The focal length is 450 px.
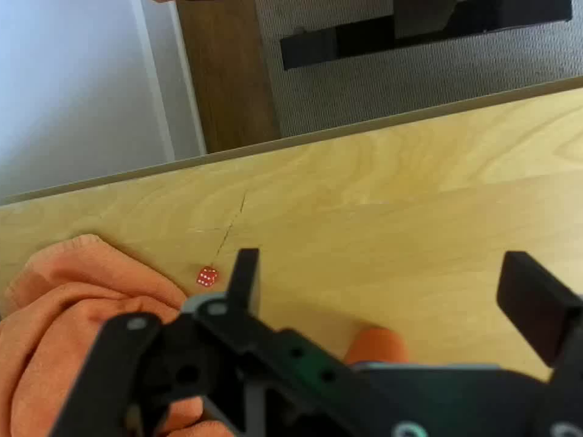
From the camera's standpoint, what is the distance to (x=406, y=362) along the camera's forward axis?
418 millimetres

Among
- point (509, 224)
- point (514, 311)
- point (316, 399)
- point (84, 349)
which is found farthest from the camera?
point (84, 349)

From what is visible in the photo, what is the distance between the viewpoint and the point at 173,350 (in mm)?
111

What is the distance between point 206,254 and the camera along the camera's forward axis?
1.546 feet

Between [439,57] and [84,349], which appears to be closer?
[84,349]

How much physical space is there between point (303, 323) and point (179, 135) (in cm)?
84.5

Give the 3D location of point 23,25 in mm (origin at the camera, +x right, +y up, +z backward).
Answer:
(-415, 301, -698)

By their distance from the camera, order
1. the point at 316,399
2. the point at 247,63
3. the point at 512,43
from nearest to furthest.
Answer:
the point at 316,399
the point at 512,43
the point at 247,63

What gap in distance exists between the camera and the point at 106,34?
889 mm

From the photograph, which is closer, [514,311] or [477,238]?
[514,311]

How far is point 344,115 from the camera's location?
118.0 centimetres

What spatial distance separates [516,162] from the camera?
1.256 feet

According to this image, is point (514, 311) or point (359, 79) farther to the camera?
point (359, 79)

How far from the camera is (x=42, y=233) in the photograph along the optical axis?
1.696 feet

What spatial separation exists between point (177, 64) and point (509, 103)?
1.03 m

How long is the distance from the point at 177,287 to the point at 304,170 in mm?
189

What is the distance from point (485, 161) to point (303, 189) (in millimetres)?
165

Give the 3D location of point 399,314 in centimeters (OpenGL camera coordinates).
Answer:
(10.5, -9.3, -43.3)

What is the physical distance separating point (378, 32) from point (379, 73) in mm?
109

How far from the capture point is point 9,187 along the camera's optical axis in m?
0.63

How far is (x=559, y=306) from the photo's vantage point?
0.410ft

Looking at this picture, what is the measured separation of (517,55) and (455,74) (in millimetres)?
144

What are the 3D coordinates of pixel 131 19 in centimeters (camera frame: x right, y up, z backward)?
(-35.0, 43.7, -98.2)
